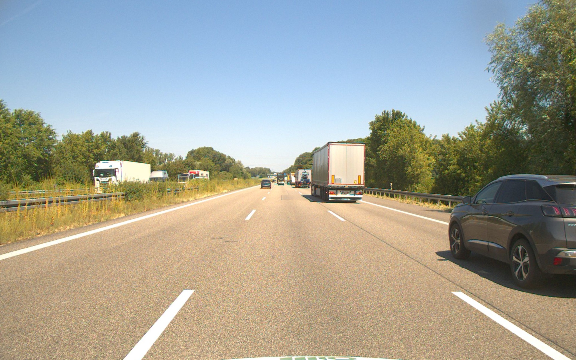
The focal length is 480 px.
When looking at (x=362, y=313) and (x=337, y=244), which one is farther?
(x=337, y=244)

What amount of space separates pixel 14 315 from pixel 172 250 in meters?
4.82

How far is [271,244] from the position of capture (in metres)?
11.6

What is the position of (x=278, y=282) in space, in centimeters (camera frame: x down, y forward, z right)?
(150, 721, -22)

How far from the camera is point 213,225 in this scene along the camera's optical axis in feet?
53.0

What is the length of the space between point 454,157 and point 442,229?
2171 cm

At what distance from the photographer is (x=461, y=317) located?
5487 mm

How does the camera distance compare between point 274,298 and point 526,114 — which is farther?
point 526,114

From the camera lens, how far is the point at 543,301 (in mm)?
6292

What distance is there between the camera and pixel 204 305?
5846 mm

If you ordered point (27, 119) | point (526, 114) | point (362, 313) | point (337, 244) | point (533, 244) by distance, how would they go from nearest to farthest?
point (362, 313) < point (533, 244) < point (337, 244) < point (526, 114) < point (27, 119)

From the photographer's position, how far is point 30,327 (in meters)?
4.94

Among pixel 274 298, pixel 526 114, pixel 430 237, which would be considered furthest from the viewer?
pixel 526 114

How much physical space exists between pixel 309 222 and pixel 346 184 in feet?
49.6

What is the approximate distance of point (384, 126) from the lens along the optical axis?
61.9 m

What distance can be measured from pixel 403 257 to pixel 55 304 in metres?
6.35

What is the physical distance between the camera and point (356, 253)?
10.1 m

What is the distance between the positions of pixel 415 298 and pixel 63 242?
8432 mm

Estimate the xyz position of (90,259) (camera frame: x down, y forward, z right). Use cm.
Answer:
(147, 902, -378)

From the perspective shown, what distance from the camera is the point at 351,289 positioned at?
22.5 ft

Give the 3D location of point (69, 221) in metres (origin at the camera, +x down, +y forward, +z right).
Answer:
(1.34, 15.52, -7.14)

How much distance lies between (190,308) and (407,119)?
5589cm

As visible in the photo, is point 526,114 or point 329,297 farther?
point 526,114
